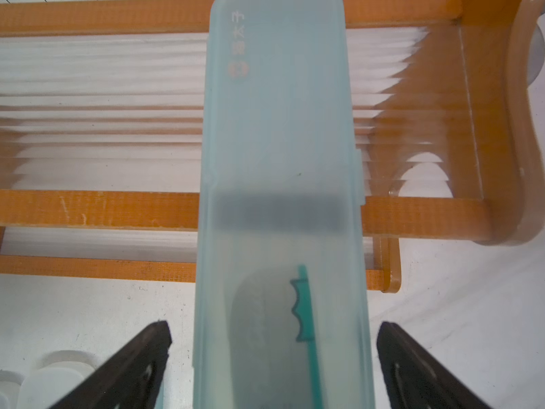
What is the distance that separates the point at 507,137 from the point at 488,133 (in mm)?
11

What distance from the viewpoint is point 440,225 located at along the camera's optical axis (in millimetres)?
116

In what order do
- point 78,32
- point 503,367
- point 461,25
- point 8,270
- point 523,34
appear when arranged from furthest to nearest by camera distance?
1. point 8,270
2. point 503,367
3. point 78,32
4. point 461,25
5. point 523,34

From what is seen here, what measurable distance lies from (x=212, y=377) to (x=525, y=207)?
0.505ft

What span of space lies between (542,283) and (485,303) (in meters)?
0.07

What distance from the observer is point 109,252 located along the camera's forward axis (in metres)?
0.29

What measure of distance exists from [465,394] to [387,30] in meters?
0.18

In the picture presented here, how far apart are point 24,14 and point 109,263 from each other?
0.693 ft

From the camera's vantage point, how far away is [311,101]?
11.7 centimetres

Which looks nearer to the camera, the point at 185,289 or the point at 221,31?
the point at 221,31

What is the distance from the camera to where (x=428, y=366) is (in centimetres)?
7.0

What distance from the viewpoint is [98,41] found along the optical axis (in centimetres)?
16.5

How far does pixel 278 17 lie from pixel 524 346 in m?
0.37

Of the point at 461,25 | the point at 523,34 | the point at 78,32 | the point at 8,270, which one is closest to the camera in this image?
the point at 523,34

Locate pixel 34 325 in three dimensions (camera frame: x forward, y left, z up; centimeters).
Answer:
(27.1, 27.9, -13.2)

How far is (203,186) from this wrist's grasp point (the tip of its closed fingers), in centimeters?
7.0

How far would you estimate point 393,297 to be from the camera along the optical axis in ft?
0.84

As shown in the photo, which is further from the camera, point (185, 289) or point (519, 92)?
point (185, 289)

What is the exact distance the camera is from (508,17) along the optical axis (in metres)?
0.11

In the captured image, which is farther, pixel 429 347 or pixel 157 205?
pixel 429 347

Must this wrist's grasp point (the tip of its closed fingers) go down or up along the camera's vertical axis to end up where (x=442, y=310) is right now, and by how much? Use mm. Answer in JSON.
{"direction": "down", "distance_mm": 59}

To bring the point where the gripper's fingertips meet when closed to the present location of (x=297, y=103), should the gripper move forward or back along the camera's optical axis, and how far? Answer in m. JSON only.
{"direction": "forward", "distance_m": 0.021}

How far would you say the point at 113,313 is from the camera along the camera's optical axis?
10.63 inches

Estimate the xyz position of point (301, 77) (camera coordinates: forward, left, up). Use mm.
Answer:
(120, -15, 62)

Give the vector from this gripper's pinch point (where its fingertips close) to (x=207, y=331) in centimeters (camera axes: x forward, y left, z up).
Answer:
(0.1, 2.9, 0.1)

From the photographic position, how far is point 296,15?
0.13 meters

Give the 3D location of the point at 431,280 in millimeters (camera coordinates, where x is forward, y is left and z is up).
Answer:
(256, -180, -80)
